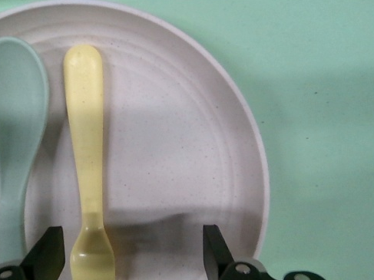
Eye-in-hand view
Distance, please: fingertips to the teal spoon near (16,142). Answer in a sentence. The distance separating the teal spoon near (16,142) from the fingertips is 3.3 inches.
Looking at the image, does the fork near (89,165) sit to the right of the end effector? no
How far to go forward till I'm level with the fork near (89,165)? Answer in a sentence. The fingertips would come level with the fork near (89,165) after a forward move of 0.2 inches.
